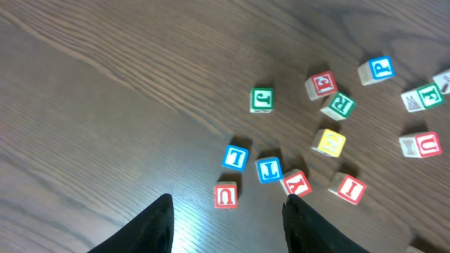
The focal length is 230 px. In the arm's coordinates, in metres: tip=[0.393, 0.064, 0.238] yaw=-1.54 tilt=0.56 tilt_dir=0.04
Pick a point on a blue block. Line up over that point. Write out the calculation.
Blue block: at (236, 154)
Where the gripper would land: (226, 168)
Error right in the image ≈ 0.014 m
Error up in the image ≈ 0.019 m
Image right, in the arm's axes = (cos(yaw), sin(yaw)) = (cos(-1.54), sin(-1.54)) = (0.031, -1.000)
Image up, in the arm's axes = (-sin(yaw), cos(yaw)) = (1.000, 0.031)
Move = error right · image right + error up · image up = 0.014 · (0.031, -1.000) + 0.019 · (1.000, 0.031) = (0.019, -0.013) m
Target = tip + move = (0.393, 0.064) + (0.019, -0.013) = (0.412, 0.051) m
Length of the move = √(0.019² + (-0.013)²) = 0.023 m
Lined up before the move (within 0.02 m)? 0.023 ≥ 0.02, so no
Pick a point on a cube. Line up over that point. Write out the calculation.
Cube: at (375, 71)
Where the gripper would land: (226, 168)
Error right in the image ≈ 0.206 m
Error up in the image ≈ 0.136 m
Image right, in the arm's axes = (cos(yaw), sin(yaw)) = (cos(-1.54), sin(-1.54)) = (0.031, -1.000)
Image up, in the arm's axes = (-sin(yaw), cos(yaw)) = (1.000, 0.031)
Move = error right · image right + error up · image up = 0.206 · (0.031, -1.000) + 0.136 · (1.000, 0.031) = (0.142, -0.202) m
Target = tip + move = (0.393, 0.064) + (0.142, -0.202) = (0.535, -0.138) m
Length of the move = √(0.142² + (-0.202)²) = 0.247 m
Lined up before the move (within 0.02 m)? 0.247 ≥ 0.02, so no
